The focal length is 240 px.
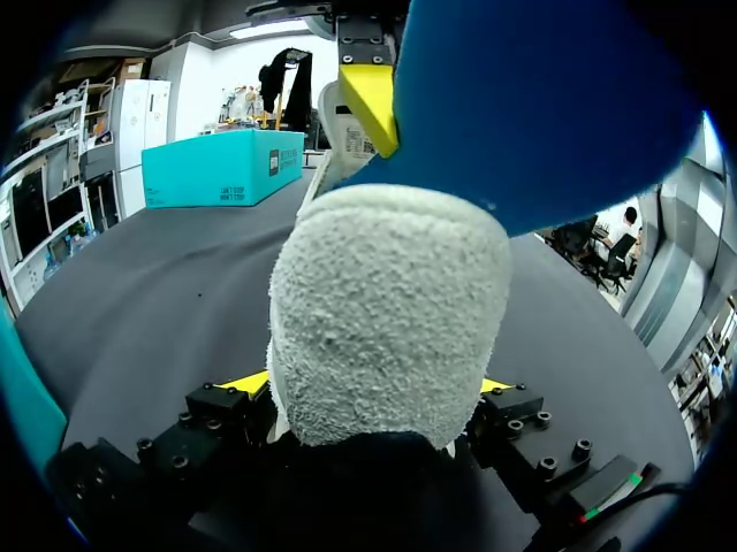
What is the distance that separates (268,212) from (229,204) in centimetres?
9.1

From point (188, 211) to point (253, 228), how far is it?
18.9 cm

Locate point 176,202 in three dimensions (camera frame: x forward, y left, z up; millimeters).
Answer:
(361, 382, 159)

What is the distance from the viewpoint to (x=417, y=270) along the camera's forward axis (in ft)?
0.152

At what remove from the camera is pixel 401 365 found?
0.158ft

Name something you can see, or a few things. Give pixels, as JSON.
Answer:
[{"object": "blue insole", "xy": [541, 104]}]

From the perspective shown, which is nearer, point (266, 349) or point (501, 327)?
point (266, 349)

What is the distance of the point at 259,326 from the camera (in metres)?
0.160

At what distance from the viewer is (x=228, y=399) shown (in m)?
0.062

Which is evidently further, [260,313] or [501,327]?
[501,327]

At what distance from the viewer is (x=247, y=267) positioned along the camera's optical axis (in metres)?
0.221

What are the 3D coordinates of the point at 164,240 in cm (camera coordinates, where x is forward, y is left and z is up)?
(24.6, 27.9, 5.7)

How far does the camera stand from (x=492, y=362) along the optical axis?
0.519ft

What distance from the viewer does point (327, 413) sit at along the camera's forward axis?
5.2 centimetres

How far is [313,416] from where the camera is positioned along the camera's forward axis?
54 mm

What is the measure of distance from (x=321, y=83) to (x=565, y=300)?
328.5 centimetres

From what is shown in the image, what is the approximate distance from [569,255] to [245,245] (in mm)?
3912
